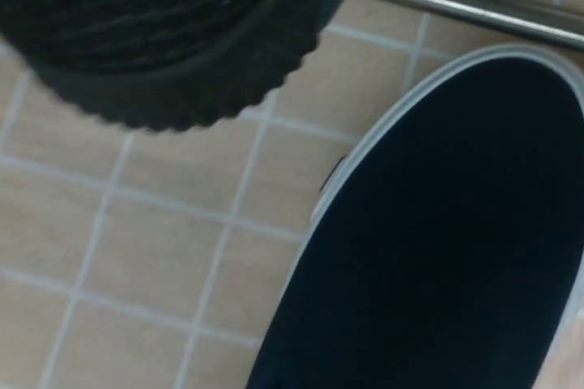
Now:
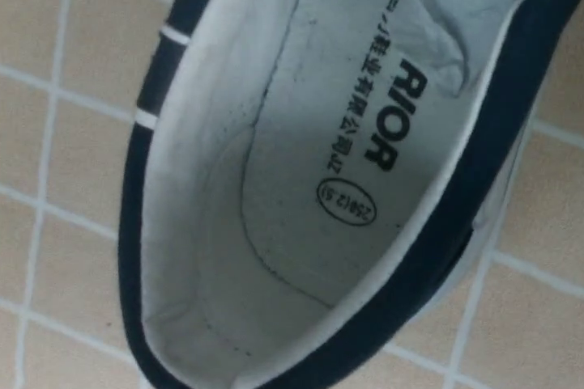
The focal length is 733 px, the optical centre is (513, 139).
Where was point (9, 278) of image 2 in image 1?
out of view
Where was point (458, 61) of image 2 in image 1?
out of view
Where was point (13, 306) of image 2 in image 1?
out of view
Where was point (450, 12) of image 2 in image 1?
out of view
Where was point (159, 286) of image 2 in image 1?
out of view
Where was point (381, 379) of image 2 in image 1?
out of view
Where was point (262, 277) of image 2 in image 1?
out of view
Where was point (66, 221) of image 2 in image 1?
out of view
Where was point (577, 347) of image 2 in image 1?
out of view
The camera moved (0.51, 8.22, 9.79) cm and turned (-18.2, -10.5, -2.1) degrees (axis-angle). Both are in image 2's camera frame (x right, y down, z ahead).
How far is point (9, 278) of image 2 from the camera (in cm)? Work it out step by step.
Same point in image 1: out of view, so can't triangulate
Depth by eye ≈ 24.6 cm
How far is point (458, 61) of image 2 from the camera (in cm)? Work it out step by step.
Same point in image 1: out of view, so can't triangulate
Depth by eye ≈ 17.2 cm
